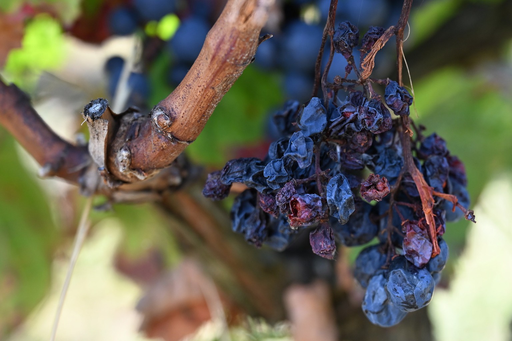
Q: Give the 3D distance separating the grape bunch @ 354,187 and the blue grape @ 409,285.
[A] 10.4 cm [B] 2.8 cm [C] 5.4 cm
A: [B]
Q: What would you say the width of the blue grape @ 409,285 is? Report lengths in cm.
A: 1.2 cm
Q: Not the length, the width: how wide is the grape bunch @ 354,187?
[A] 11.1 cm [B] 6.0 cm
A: [B]
